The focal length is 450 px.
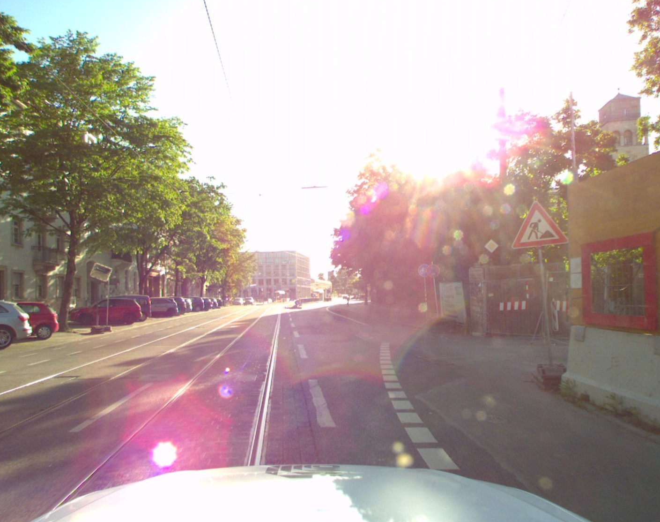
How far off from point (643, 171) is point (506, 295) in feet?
38.8

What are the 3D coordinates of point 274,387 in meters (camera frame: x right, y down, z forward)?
(-0.94, 2.07, 7.30)

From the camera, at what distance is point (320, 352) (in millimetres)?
12003

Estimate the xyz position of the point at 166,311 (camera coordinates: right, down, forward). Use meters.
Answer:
(-13.60, 4.13, 36.39)

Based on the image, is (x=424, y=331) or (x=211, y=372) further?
(x=424, y=331)

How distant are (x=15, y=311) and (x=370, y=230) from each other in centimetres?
2179

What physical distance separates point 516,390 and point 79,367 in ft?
28.8

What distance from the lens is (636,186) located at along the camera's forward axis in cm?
567

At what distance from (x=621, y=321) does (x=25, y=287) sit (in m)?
29.5

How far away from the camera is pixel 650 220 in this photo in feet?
17.8

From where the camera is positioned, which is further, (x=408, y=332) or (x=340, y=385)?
(x=408, y=332)

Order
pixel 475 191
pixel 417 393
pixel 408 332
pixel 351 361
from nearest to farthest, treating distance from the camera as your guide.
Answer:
pixel 417 393
pixel 351 361
pixel 408 332
pixel 475 191

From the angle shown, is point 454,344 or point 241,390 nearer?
point 241,390

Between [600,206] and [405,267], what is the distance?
26.9 meters

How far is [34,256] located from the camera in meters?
26.8

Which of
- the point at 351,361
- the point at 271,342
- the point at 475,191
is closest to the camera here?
the point at 351,361

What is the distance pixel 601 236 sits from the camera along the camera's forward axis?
6.34 m

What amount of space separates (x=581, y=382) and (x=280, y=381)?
4631 mm

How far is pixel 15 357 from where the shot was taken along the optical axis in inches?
477

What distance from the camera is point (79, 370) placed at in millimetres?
9153

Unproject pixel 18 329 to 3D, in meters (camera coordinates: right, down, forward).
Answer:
(-10.77, 2.35, 14.75)

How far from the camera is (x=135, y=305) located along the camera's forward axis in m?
27.5

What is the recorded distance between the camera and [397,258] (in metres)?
32.5
